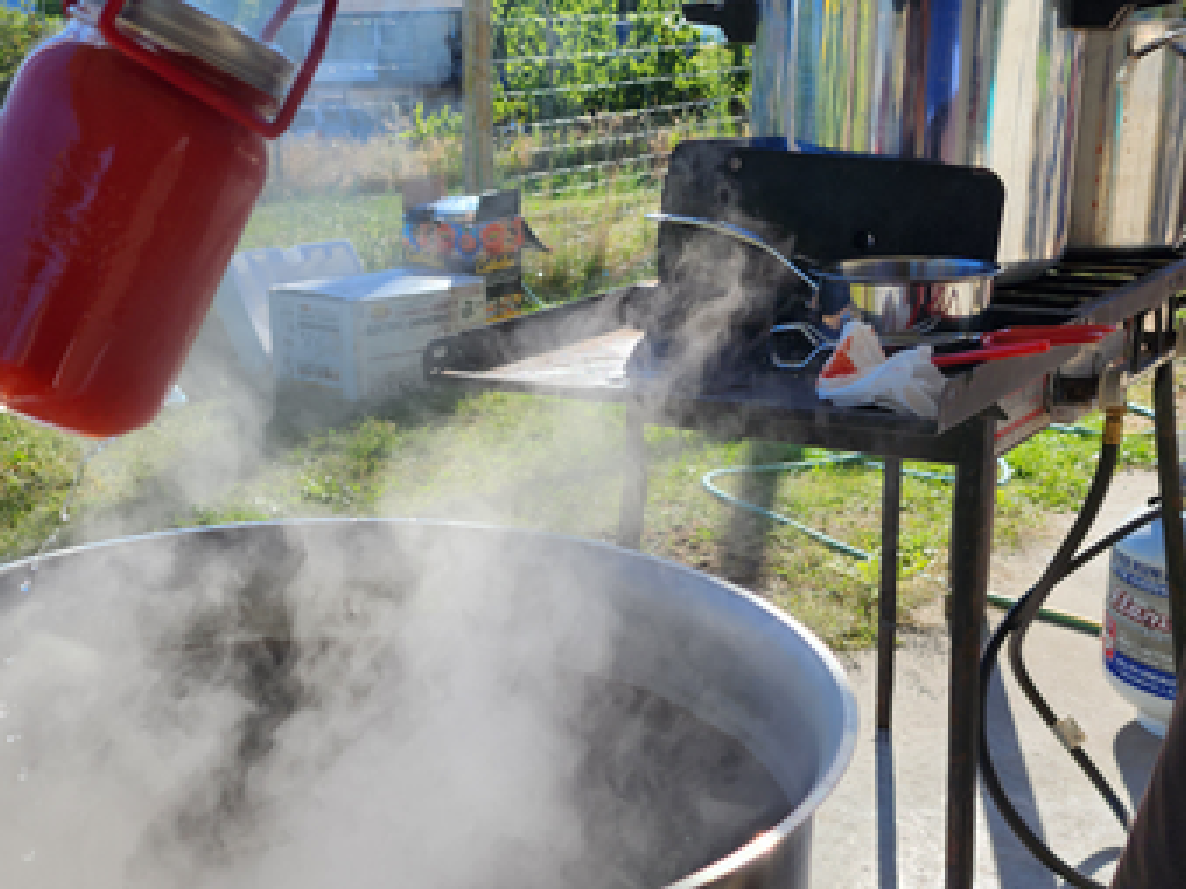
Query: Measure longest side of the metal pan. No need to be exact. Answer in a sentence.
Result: The real-world length of the metal pan comes to approximately 0.4 meters.
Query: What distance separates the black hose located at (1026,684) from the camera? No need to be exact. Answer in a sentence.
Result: Seen from the camera, the black hose located at (1026,684) lies at a depth of 2.2 meters.
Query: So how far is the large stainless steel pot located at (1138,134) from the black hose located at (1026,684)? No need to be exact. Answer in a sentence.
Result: Taking depth into account, the large stainless steel pot located at (1138,134) and the black hose located at (1026,684) are 0.8 meters apart.
